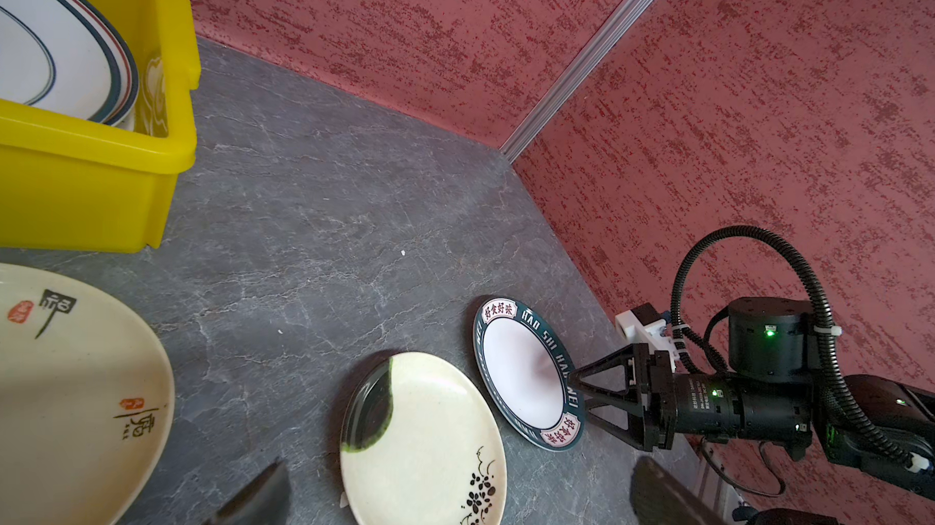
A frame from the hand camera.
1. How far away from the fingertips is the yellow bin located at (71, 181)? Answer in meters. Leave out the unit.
0.230
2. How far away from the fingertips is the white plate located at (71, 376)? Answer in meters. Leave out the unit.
0.219
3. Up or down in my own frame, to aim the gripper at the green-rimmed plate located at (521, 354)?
down
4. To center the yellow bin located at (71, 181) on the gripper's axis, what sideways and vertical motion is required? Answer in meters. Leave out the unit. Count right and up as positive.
-0.192, 0.052
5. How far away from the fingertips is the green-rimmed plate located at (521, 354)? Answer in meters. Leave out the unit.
0.353
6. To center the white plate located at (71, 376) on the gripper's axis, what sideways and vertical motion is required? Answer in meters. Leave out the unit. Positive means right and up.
-0.201, -0.034
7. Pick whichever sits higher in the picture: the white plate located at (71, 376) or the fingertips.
the white plate located at (71, 376)
